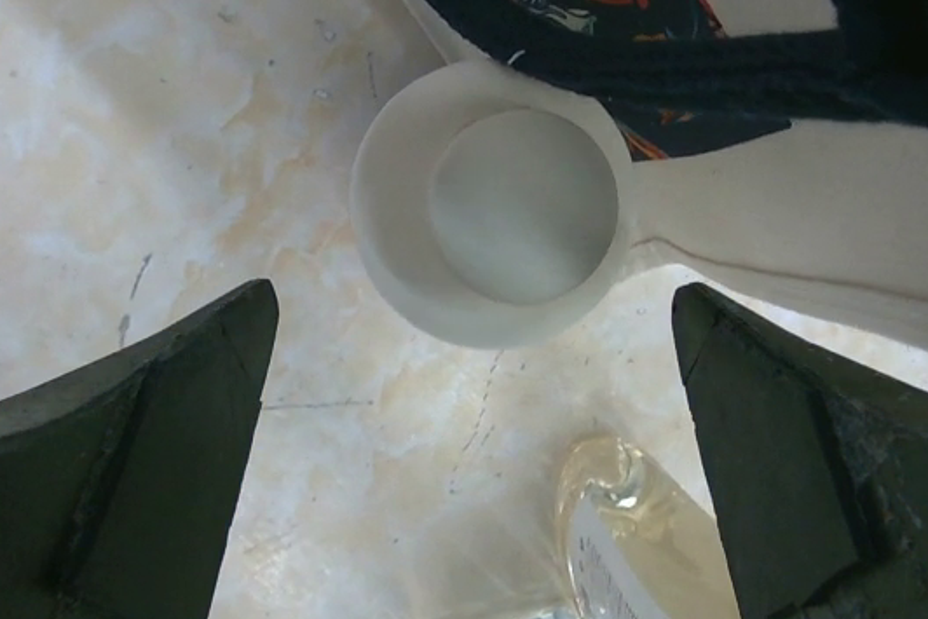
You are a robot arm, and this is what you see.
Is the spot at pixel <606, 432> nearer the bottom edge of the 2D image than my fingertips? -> yes
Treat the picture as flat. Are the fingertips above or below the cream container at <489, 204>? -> below
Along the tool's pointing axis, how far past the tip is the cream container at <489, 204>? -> around 0.6 centimeters
